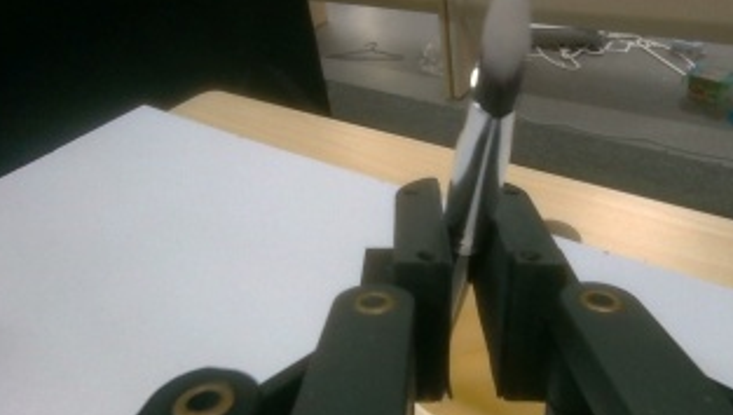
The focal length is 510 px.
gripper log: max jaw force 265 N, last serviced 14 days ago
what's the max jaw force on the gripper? The gripper's max jaw force is 265 N.
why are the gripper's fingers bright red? They're not red, they're black.
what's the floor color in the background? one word Gray
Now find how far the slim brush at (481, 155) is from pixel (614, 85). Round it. 79 inches
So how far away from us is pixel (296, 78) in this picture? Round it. 60 inches
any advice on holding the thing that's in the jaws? Grip it firmly by the rigid part and keep the jaws off the soft tip so it doesn't get crushed.
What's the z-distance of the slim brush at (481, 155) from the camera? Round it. 3 inches
